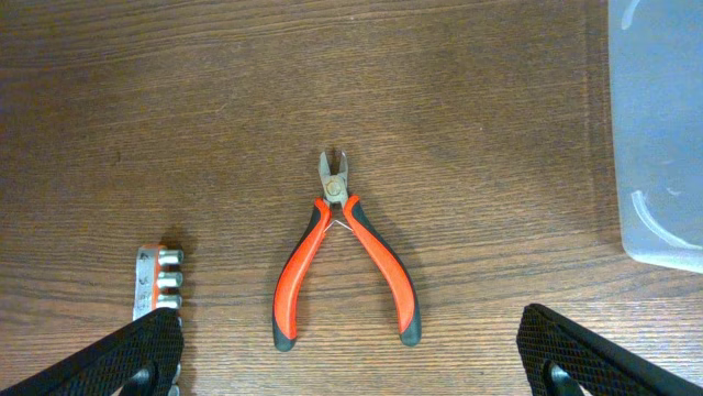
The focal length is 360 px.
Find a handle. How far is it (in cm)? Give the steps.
Location: (391, 267)
Edge pixels: (353, 194), (419, 339)
Apparent size = sqrt((419 - 353)**2 + (339 - 194)**2) = 159 px
True size ~ 8.0 cm
Distance from the camera = focal length * true size / apparent size = 360 * 8.0 / 159 = 18.1 cm
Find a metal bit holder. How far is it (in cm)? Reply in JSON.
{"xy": [159, 260], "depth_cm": 19.8}
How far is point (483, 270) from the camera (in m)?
0.19
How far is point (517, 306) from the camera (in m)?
0.18
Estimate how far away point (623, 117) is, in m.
0.19
